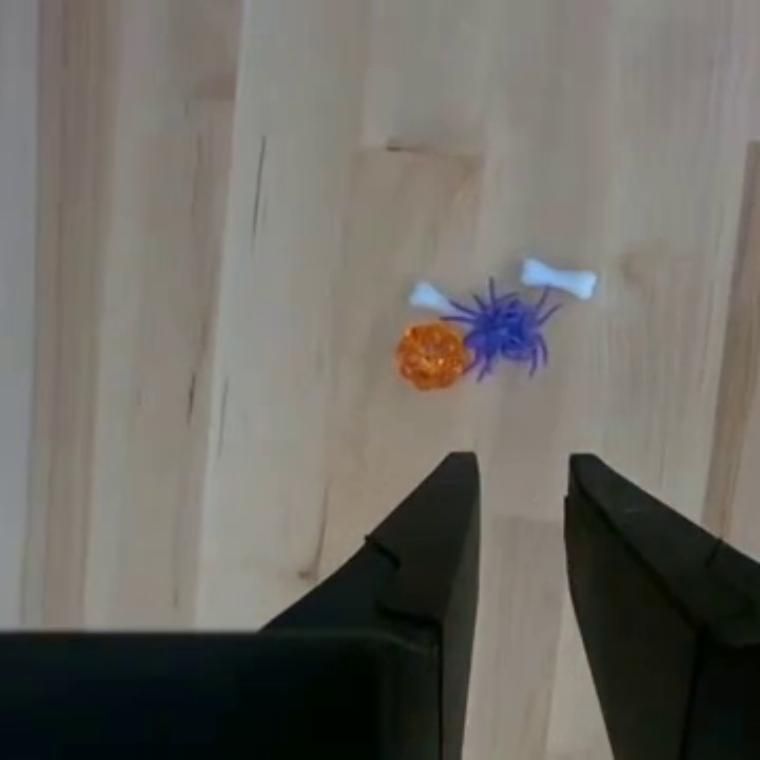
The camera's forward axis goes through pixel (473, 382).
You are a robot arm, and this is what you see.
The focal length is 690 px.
Using a camera-centered coordinate system with x right, y down, z forward, where is the purple spider, in m?
0.011, -0.016, 0.234
Camera-frame coordinates of the orange pumpkin (x right, y down, z forward), in m?
-0.015, -0.007, 0.234
